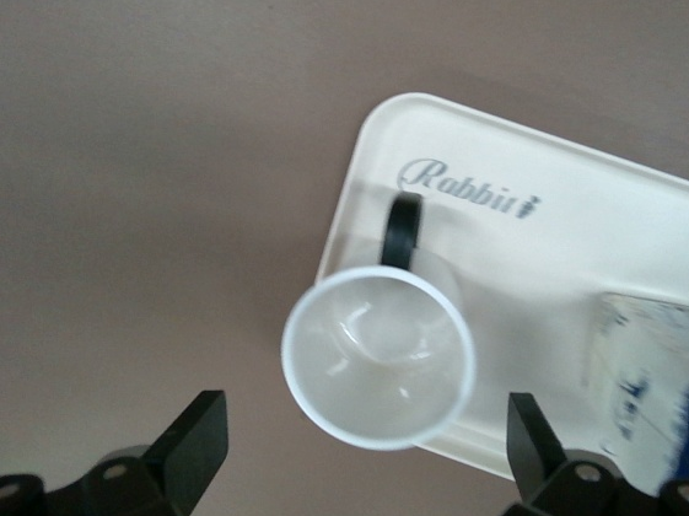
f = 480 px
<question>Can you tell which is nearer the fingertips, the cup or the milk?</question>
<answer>The milk</answer>
